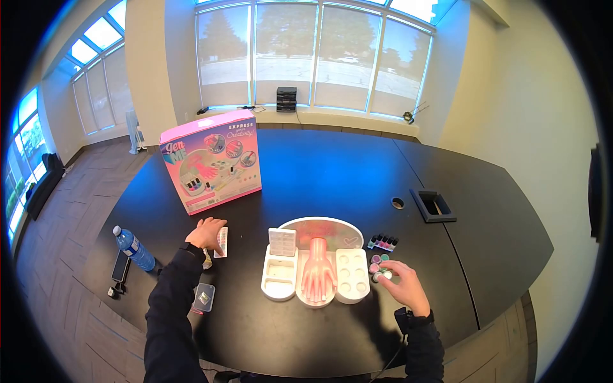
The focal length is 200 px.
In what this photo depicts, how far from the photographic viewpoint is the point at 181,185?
1.805ft

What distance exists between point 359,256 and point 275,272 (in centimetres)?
24.3

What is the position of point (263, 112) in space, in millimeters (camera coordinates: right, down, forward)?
(-538, -1059, 2407)

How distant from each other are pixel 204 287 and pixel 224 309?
0.09 m

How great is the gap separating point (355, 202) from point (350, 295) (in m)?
0.43

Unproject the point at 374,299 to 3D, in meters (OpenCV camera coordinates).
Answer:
(0.201, 0.306, 0.481)

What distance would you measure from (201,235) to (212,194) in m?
0.23

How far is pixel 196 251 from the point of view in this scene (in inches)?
15.89

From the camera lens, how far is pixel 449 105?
1.83 m

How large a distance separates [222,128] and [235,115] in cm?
6.3

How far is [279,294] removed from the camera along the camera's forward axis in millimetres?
456

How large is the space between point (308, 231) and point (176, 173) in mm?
452

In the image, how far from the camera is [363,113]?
2.70m

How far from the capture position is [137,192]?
71.6 cm

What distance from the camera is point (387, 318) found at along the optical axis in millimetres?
438

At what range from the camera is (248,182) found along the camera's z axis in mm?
696

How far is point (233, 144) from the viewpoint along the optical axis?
0.58m

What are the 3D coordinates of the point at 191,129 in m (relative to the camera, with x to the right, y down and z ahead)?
(-0.327, -0.185, 0.481)
